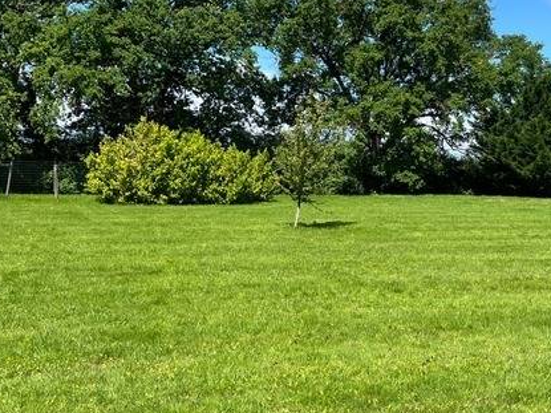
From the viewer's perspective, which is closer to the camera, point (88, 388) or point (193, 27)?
point (88, 388)

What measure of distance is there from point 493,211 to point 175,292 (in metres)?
15.0

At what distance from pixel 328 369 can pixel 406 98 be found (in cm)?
3031

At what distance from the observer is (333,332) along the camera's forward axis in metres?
6.95

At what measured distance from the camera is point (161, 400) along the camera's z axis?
5.10 metres

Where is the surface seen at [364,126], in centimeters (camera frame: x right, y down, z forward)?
(414, -371, 3616)

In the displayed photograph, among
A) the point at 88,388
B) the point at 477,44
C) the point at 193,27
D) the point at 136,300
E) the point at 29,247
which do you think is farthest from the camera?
the point at 477,44

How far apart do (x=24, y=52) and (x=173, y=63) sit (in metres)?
6.06

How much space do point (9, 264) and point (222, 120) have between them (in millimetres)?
26450

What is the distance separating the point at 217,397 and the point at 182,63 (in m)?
30.4

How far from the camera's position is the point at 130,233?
49.2 ft

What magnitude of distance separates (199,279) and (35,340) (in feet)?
10.4

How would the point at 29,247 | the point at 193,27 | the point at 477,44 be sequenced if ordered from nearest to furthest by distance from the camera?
the point at 29,247, the point at 193,27, the point at 477,44

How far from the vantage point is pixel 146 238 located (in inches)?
556

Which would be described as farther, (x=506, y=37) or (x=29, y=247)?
(x=506, y=37)

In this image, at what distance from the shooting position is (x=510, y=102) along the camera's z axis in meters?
38.9

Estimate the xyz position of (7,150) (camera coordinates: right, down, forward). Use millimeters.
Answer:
(-10239, -2177, 31513)

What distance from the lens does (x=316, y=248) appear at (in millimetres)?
12872

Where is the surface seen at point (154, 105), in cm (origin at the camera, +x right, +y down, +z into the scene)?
(-528, -448, 3533)

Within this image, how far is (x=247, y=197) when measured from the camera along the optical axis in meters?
27.1

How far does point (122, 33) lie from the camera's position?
32707 millimetres

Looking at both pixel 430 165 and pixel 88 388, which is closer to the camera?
pixel 88 388

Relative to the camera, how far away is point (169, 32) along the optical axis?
3231 cm
